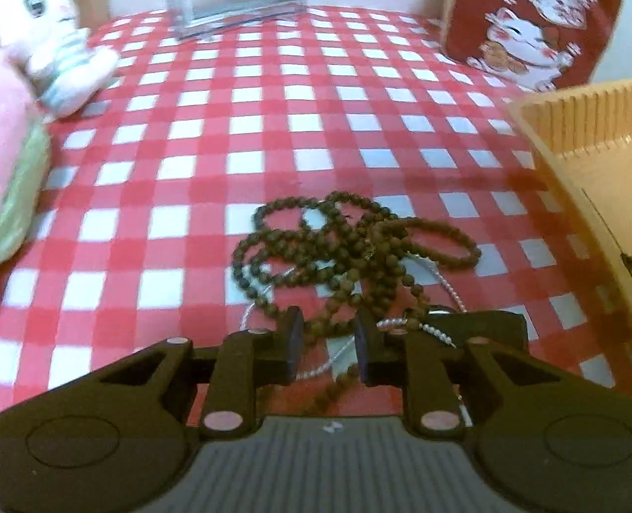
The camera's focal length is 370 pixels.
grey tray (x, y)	no grey tray visible
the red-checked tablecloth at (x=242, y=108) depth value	32 centimeters
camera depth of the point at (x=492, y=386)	7 centimeters
